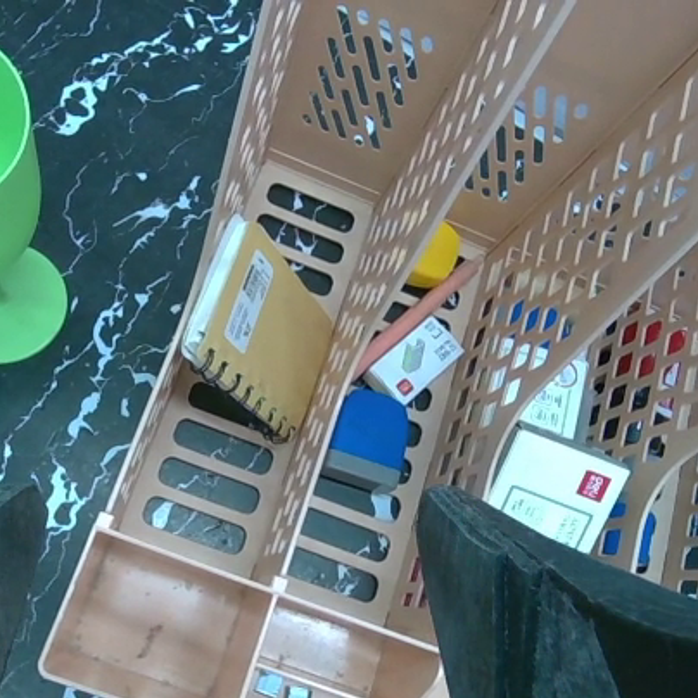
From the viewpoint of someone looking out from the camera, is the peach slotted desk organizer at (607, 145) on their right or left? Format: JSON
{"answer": "right"}
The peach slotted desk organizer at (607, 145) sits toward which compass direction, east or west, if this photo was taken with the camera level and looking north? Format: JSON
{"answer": "east"}
